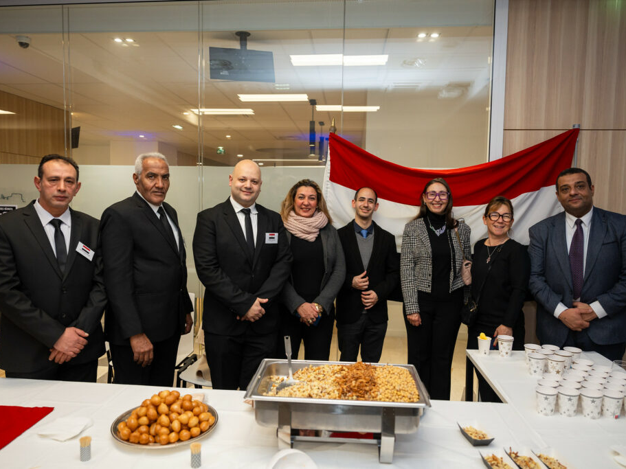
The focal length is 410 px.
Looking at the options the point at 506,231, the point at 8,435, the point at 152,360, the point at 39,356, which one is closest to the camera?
the point at 8,435

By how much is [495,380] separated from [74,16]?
468 centimetres

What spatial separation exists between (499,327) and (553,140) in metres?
1.73

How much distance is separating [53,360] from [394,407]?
179cm

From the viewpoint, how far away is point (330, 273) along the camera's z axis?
2.95 metres

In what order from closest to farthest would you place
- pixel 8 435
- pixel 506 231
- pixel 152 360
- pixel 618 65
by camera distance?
pixel 8 435 < pixel 152 360 < pixel 506 231 < pixel 618 65

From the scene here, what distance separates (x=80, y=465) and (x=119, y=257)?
1.23 meters

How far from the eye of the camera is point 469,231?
10.2ft

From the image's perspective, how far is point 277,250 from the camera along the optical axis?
272cm

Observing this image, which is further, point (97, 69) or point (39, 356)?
point (97, 69)

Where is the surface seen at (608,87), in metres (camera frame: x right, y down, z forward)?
(2.53, -1.26, 3.49)

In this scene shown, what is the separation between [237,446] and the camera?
4.69 feet

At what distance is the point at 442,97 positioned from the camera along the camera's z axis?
3705 mm

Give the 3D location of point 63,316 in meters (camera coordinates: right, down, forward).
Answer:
(-1.32, 0.43, 2.14)

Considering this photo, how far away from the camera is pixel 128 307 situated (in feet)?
7.54

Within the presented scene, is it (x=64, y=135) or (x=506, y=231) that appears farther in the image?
(x=64, y=135)

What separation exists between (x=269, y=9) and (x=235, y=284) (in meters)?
2.72

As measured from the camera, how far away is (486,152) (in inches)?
143

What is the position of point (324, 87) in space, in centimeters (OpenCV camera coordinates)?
(11, -137, 378)

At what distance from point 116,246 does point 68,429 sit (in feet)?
3.62

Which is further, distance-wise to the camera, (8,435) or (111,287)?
(111,287)

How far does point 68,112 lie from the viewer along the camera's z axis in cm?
397

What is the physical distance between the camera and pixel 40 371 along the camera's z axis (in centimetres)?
209
